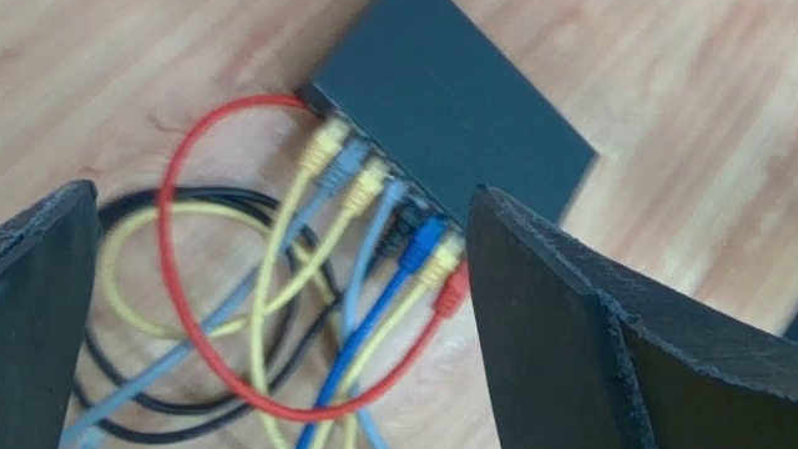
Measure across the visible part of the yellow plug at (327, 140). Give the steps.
Real span ≈ 3.5 cm
Edge pixels: (301, 173), (344, 121)
Apparent span = √((344 - 301)² + (173 - 121)²) = 67 px
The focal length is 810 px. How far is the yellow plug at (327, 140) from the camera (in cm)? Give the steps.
Distance from the camera = focal length × real span / apparent span = 810 × 3.5 / 67 = 42.3 cm
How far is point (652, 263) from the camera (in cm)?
49.9
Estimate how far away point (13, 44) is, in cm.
40.0
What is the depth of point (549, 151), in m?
0.45
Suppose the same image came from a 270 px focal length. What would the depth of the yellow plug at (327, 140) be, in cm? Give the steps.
Distance from the camera = focal length × real span / apparent span = 270 × 3.5 / 67 = 14.1 cm
